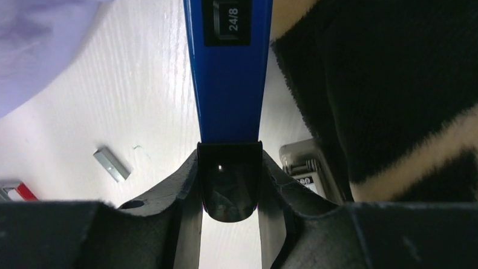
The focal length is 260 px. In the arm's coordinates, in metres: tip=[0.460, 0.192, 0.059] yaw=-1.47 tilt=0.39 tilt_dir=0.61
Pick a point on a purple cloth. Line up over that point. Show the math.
Purple cloth: pixel (36, 11)
Going straight down, the gripper lands at: (230, 153)
Offset right in the image ~ -0.113 m
Offset up in the image ~ 0.071 m
Image right, in the arm's axes = (cos(yaw), sin(yaw)) = (cos(-1.47), sin(-1.47)) = (0.101, -0.995)
Image up, in the arm's axes = (-sin(yaw), cos(yaw)) = (0.995, 0.101)
Move = offset right * image right + offset up * image up = -0.113 * (0.101, -0.995) + 0.071 * (0.995, 0.101) = (0.059, 0.120) m
New position = tip + move = (0.460, 0.192) + (0.059, 0.120) = (0.519, 0.312) m
Distance to move = sqrt(0.059**2 + 0.120**2) = 0.134 m
Lined up to begin with (within 0.02 m)? 0.134 >= 0.02, so no
